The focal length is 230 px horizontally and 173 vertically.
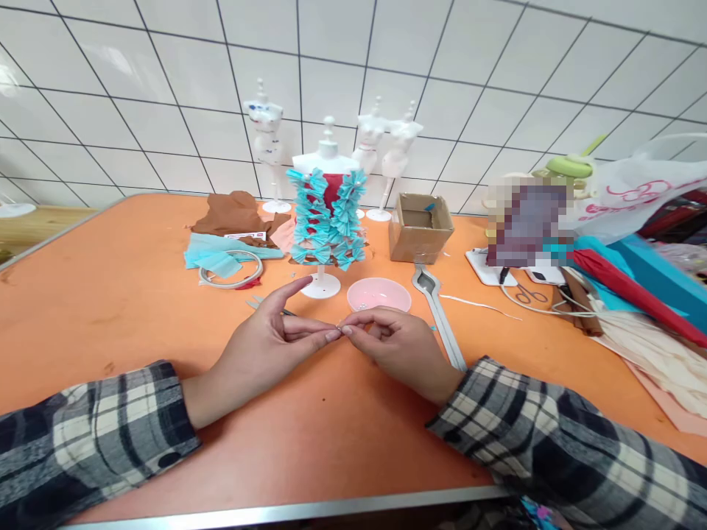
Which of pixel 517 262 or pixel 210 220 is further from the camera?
pixel 210 220

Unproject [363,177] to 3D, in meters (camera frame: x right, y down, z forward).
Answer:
(0.008, -0.103, 0.205)

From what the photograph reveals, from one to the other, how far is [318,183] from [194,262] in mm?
286

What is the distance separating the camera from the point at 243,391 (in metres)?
0.177

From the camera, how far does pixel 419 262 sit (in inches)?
16.82

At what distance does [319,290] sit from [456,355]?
219 millimetres

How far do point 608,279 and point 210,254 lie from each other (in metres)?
0.631

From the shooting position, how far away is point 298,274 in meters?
0.377

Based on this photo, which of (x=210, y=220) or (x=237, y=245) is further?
(x=210, y=220)

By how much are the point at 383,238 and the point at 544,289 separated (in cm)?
32.1

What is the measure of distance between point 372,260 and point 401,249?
61mm

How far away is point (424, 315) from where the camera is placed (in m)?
0.334

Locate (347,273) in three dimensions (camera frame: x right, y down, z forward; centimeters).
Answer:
(-1.0, 2.0, 39.3)

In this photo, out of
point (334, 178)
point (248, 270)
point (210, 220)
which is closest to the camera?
point (334, 178)

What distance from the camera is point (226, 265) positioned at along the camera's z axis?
0.359 metres

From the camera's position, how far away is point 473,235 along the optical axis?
517mm

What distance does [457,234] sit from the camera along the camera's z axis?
0.516 meters

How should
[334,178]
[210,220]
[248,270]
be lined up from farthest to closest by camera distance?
[210,220]
[248,270]
[334,178]

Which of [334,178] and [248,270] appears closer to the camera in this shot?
[334,178]

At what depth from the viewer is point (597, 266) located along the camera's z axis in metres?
0.372

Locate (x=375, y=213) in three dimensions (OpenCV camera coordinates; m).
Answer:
(0.053, -0.160, 0.542)

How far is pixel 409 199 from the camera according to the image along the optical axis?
45.1 cm

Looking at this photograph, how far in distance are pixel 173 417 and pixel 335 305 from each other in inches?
8.34
